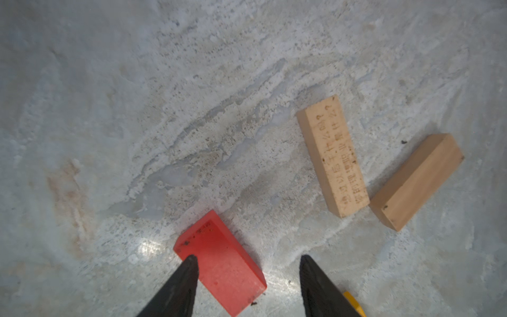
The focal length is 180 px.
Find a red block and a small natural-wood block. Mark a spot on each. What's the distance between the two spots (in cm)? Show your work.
Red block: at (231, 276), depth ≈ 11.2 cm
Small natural-wood block: at (323, 122), depth ≈ 11.2 cm
Difference across the image ≈ 10.8 cm
Depth difference = 11.2 − 11.2 = 0.0 cm
Distance = √(difference across the image² + depth difference²) = √(10.8² + 0.0²) = 10.8 cm
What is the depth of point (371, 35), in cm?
12.7
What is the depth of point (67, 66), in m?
0.10
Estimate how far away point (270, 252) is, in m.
0.13
